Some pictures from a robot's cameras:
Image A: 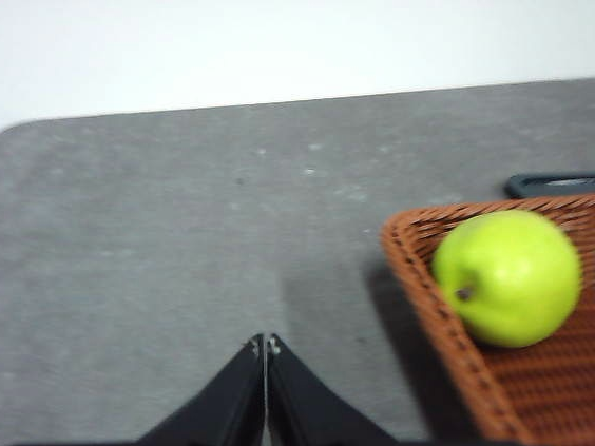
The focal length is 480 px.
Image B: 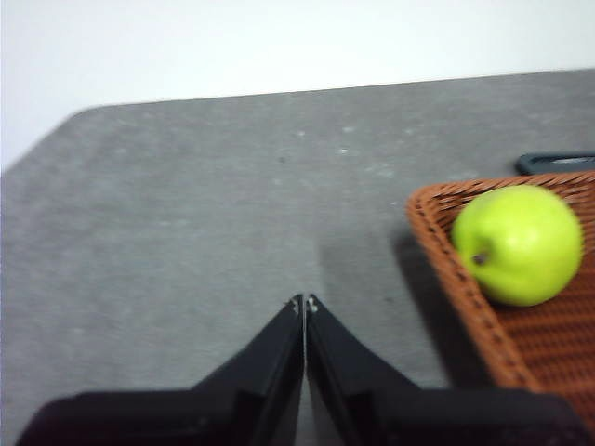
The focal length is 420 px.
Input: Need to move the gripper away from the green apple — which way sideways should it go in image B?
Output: left
